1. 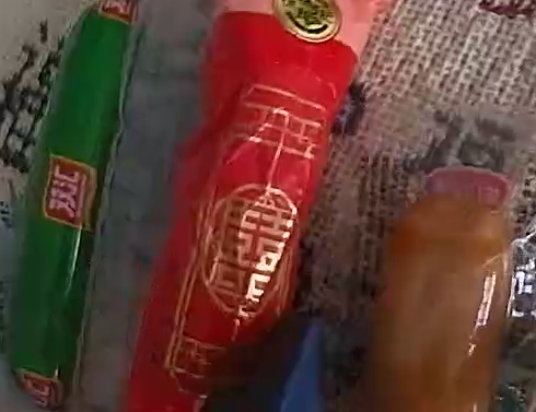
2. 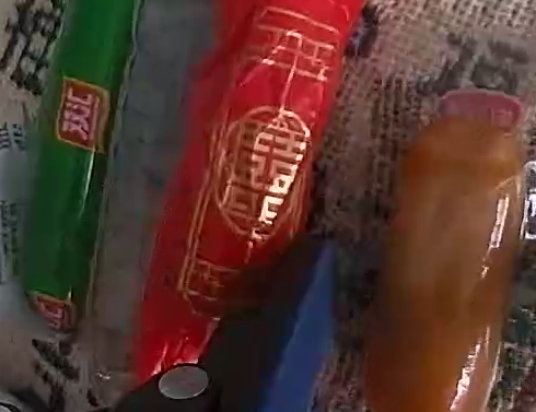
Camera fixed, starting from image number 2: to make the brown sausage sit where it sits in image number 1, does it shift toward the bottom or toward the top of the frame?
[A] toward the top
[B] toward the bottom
[B] toward the bottom
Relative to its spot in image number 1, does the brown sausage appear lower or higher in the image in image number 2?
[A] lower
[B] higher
[B] higher
